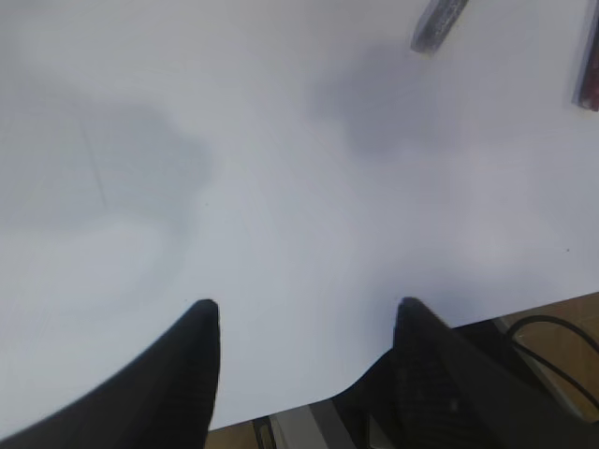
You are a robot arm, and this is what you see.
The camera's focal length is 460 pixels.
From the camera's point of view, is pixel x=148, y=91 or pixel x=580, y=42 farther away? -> My answer is pixel x=580, y=42.
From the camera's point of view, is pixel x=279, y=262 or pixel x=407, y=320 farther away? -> My answer is pixel x=279, y=262.
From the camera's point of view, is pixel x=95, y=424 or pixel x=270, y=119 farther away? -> My answer is pixel x=270, y=119.
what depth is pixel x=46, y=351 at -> Approximately 0.256 metres.
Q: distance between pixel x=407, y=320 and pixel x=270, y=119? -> 0.185 metres
